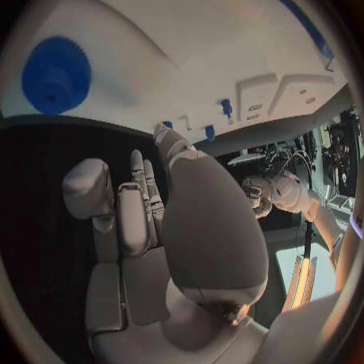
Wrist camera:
> I'd like the distance from the camera to the point at x=167, y=65. In centimeters, please. Round it. Answer in a sentence.
The point at x=167, y=65 is at a depth of 7 cm.
> I'd like the distance from the camera to the point at x=258, y=97. In centimeters, please. Round it. Answer in a sentence.
The point at x=258, y=97 is at a depth of 11 cm.
> I'd like the distance from the camera to the point at x=260, y=154. In centimeters, please. Round it. Answer in a sentence.
The point at x=260, y=154 is at a depth of 130 cm.
> I'd like the distance from the camera to the point at x=147, y=78. In centimeters, please. Round it. Answer in a sentence.
The point at x=147, y=78 is at a depth of 8 cm.
> I'd like the distance from the camera to the point at x=126, y=89. In centimeters, please. Round it. Answer in a sentence.
The point at x=126, y=89 is at a depth of 8 cm.
> I'd like the distance from the camera to the point at x=191, y=101. In centimeters, please. Round it. Answer in a sentence.
The point at x=191, y=101 is at a depth of 13 cm.
